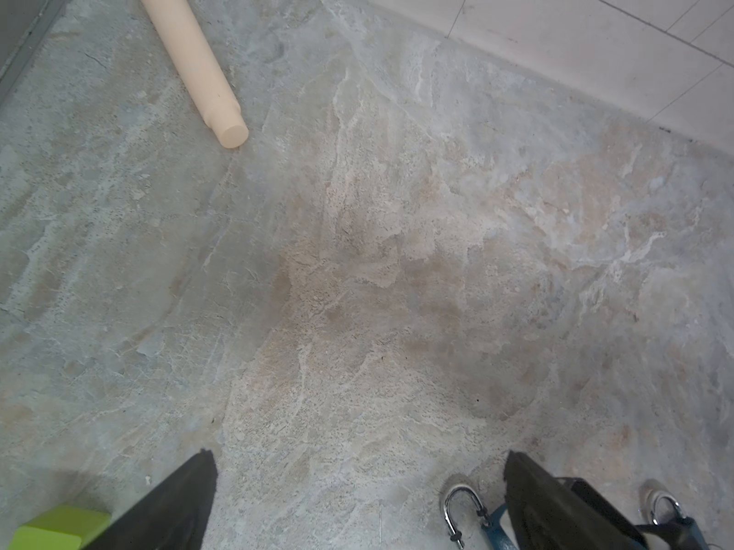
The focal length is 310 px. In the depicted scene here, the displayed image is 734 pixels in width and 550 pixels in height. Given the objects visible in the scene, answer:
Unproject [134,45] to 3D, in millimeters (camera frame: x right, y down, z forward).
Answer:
(-203, -186, 273)

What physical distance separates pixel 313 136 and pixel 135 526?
0.291 metres

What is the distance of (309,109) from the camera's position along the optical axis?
0.995 ft

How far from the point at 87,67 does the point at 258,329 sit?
249 millimetres

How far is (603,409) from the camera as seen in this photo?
292mm

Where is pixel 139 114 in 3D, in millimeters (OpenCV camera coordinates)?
(-187, -123, 255)

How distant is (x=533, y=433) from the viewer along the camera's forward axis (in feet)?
0.867

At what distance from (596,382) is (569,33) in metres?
0.390

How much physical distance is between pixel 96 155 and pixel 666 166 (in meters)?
0.646

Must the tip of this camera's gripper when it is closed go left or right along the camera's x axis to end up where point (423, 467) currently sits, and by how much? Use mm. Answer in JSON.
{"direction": "right", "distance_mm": 47}

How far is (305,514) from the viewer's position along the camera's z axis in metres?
0.201

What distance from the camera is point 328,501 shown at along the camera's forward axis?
0.207 metres

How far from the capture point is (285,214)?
263 mm

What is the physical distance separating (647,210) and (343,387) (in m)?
0.430

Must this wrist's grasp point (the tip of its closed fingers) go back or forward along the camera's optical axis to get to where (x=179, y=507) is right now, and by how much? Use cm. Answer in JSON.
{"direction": "back", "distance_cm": 2.4}

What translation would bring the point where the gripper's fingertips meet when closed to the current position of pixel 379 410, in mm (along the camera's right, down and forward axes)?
(13, 43, 144)

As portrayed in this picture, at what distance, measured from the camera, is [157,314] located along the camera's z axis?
214mm

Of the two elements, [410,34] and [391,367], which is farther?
[410,34]

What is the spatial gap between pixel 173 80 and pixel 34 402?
252 mm

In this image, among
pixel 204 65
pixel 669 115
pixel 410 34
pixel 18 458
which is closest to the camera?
pixel 18 458

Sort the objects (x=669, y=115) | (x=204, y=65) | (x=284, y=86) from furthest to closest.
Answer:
(x=669, y=115) > (x=284, y=86) > (x=204, y=65)

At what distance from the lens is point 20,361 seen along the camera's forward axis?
18.5 cm

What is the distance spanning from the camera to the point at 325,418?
0.223 meters

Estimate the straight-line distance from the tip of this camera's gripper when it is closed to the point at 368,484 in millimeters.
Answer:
153

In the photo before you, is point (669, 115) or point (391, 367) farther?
point (669, 115)

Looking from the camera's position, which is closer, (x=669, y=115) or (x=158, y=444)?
(x=158, y=444)

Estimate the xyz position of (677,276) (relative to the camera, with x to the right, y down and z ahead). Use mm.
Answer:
(369, 3, 376)
